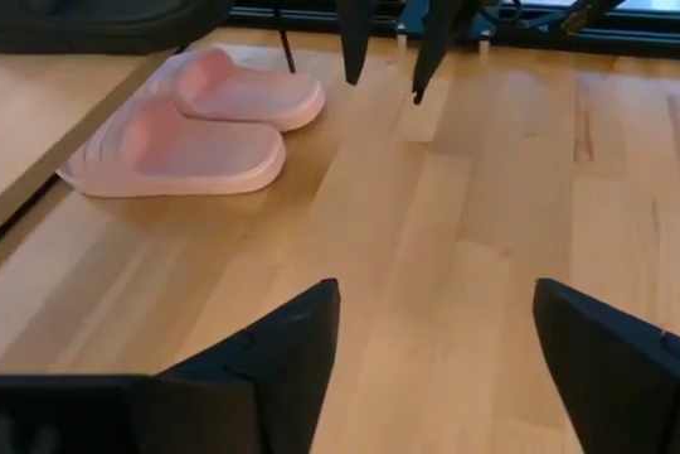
> Determine whether the pink slide located at column 156, row 153 is within 50 centimetres of the end-effector fingertips.
yes
> Is the black slide located at column 126, row 27 on the left or right of the gripper as seen in the photo?
left
> Along the viewing direction, how far away is the black slide located at column 126, row 27 in cm? Round it. Say it as you would aloud.
twenty-nine centimetres
> How far should the fingers shift up or down, in the wrist frame, to be in line with the black slide located at column 126, row 27 in cm? Round it. Say it as you would aloud.
up: nine centimetres
